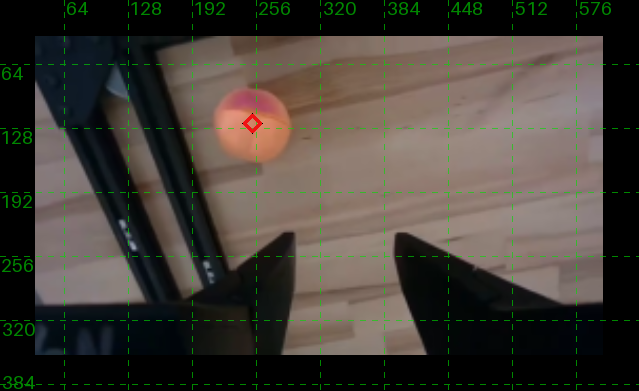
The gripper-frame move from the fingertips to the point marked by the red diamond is 5cm to the left, 4cm up and 10cm forward.
